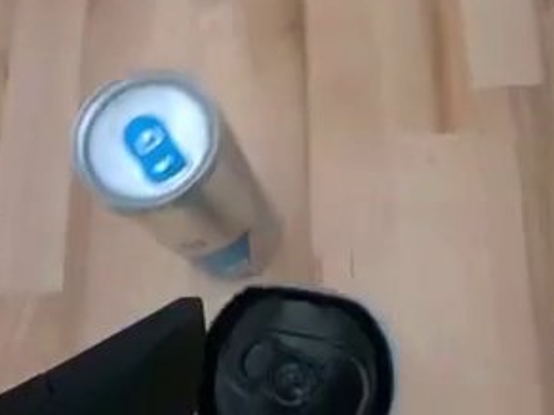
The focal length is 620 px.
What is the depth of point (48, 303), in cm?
33.5
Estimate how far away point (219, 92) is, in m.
0.365
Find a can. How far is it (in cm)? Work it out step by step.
Position in the image: (162, 164)
Edge pixels: (138, 221), (229, 130)
Size in the image = sqrt((229 - 138)^2 + (221 - 130)^2) = 129 px
Real size: about 4.5 cm
Distance = focal length * real size / size in the image = 620 * 4.5 / 129 = 21.6 cm
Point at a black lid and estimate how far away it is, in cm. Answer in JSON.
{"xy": [297, 362], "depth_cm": 16.4}
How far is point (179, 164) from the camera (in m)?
0.207
